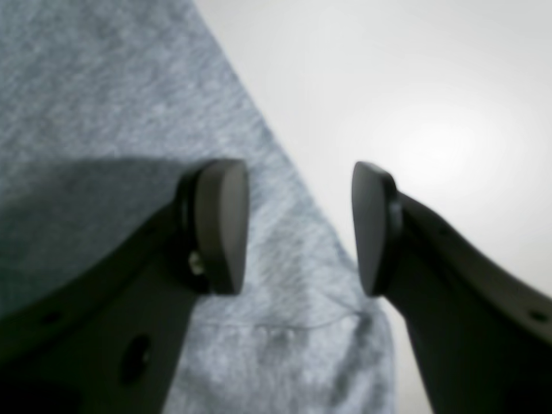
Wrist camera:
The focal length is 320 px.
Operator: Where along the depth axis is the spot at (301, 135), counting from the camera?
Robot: Around 16.0 centimetres.
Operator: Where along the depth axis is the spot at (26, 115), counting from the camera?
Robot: Around 13.7 centimetres.
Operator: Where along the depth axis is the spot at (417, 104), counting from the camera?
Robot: Around 16.9 centimetres.
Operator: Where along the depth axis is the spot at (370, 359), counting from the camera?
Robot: Around 17.9 centimetres.
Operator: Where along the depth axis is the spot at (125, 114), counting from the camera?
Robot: Around 14.4 centimetres.
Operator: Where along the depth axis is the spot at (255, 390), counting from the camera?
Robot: Around 16.6 centimetres.
